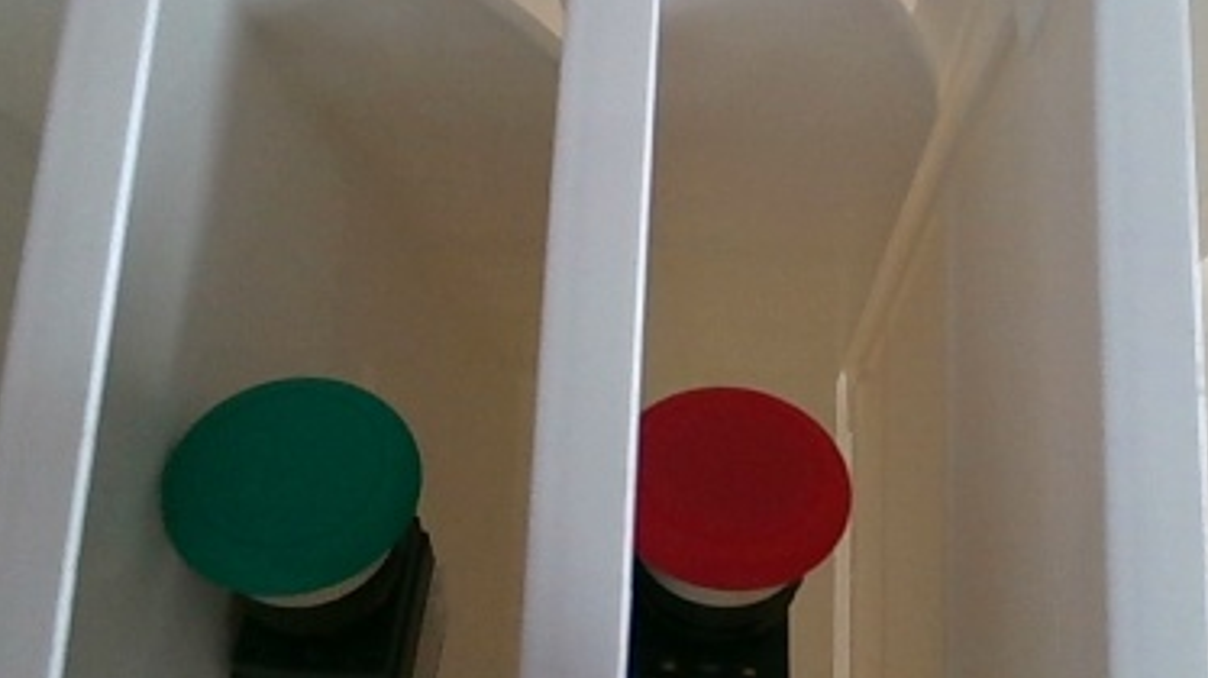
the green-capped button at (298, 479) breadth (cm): 4
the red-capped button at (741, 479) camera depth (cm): 19
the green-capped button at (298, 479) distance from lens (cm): 19
